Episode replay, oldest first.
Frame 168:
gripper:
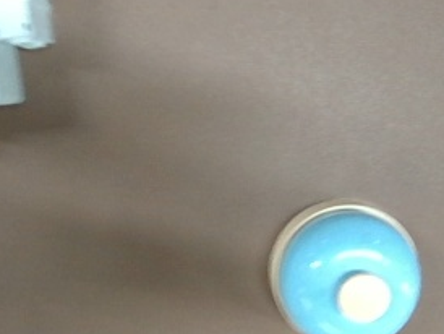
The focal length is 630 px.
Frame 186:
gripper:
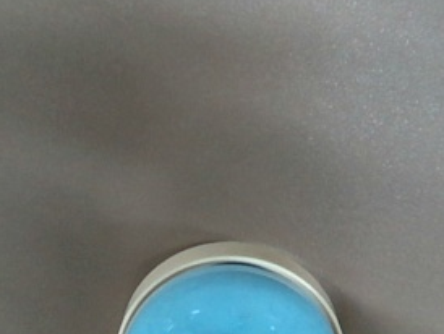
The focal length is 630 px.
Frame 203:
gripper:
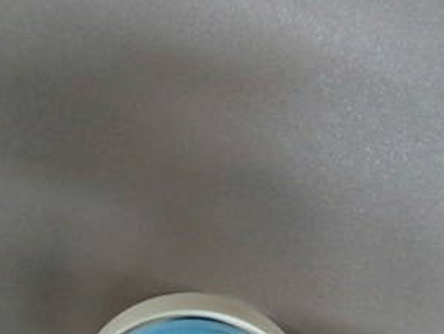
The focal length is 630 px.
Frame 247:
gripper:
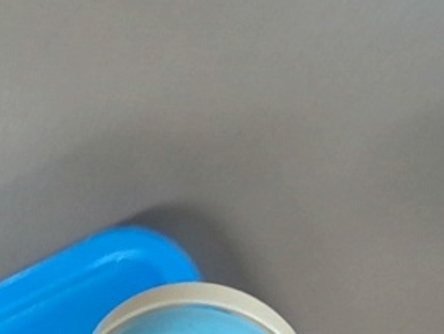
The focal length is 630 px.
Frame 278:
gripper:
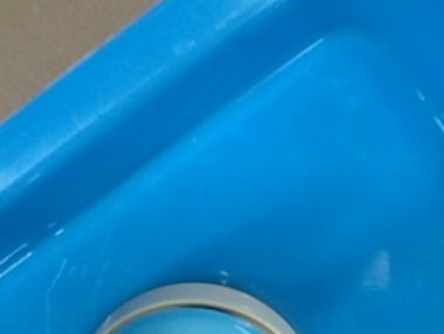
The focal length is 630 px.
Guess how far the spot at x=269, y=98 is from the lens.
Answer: 6 inches
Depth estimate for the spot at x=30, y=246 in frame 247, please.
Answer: 13 inches
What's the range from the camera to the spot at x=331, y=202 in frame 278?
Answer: 6 inches
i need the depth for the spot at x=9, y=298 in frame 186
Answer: 7 inches
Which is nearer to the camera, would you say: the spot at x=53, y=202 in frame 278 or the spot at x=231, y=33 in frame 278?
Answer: the spot at x=231, y=33 in frame 278
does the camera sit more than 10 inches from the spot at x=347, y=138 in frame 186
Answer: no
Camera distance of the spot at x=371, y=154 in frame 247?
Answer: 13 inches
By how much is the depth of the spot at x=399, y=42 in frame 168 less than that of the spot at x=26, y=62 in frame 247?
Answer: 2 inches
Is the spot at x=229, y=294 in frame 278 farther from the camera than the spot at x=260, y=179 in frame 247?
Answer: no
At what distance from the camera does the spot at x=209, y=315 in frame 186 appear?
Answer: 6 inches
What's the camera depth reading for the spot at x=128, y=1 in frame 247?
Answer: 12 inches
